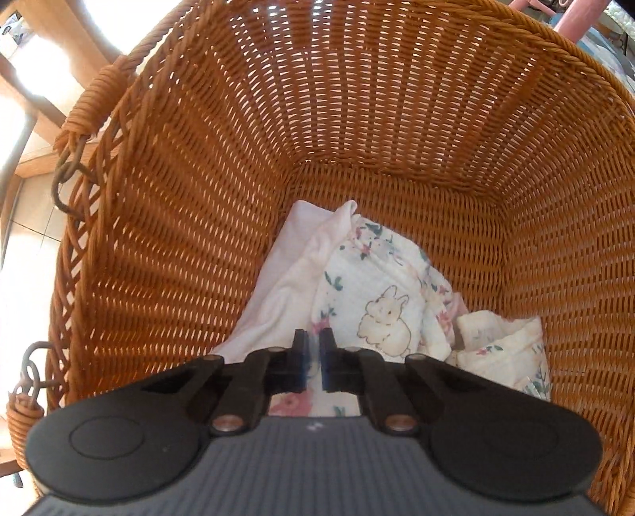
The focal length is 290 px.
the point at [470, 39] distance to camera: 0.12 meters
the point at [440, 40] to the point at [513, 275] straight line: 0.21 meters
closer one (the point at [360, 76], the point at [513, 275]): the point at [360, 76]
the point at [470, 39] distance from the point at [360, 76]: 0.08 meters
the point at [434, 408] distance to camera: 0.06 meters
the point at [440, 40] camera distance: 0.13 meters
